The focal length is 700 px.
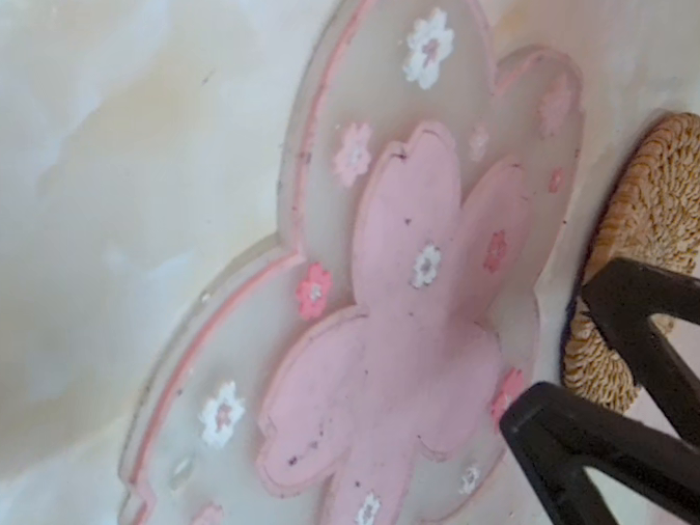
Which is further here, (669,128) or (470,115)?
(669,128)

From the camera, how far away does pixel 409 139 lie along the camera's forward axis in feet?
0.50

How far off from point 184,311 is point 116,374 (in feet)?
0.05

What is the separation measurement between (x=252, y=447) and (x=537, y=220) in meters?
0.11

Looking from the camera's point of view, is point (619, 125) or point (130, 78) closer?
point (130, 78)

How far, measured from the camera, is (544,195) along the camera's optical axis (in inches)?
8.51

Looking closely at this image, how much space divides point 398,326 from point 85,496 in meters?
0.08

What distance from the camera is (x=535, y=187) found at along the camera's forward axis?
0.21 m

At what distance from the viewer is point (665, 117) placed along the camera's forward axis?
281 mm

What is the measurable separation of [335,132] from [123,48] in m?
0.05

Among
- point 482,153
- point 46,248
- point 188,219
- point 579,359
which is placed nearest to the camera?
point 46,248

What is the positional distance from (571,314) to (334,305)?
5.50 inches

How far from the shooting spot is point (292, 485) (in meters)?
0.15

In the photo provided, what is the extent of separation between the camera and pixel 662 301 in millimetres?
218

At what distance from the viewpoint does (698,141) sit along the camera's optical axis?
11.67 inches

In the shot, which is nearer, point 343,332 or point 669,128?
point 343,332

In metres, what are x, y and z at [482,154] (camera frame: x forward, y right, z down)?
(0.179, 0.027, -0.024)

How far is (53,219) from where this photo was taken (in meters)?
0.09

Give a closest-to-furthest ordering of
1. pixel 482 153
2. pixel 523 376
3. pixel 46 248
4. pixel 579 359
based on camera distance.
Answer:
pixel 46 248 → pixel 482 153 → pixel 523 376 → pixel 579 359

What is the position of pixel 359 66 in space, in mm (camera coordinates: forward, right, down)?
(131, 1, -33)

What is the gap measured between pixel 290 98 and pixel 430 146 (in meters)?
0.05

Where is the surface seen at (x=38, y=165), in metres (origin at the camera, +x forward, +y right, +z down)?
(0.080, -0.038, -0.011)

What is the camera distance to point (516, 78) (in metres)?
0.18
